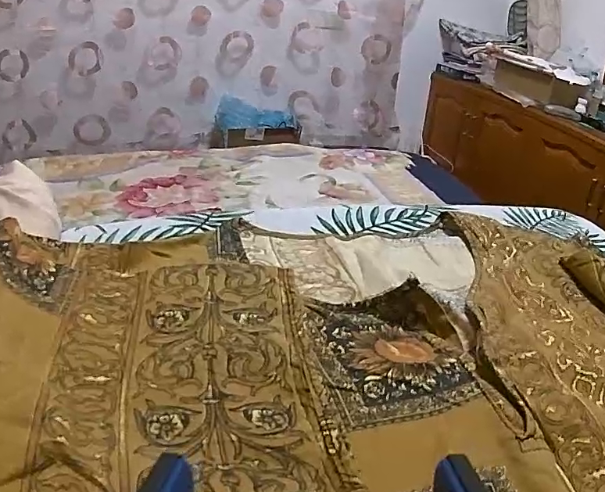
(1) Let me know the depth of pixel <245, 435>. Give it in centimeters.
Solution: 19.4 cm.
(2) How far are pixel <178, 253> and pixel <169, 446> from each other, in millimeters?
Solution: 160 mm.
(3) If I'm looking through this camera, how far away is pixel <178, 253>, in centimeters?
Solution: 32.3 cm.
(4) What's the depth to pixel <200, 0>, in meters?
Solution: 1.830 m.
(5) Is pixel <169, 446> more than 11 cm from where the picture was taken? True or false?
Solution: True.
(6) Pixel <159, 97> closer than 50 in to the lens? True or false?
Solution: False.
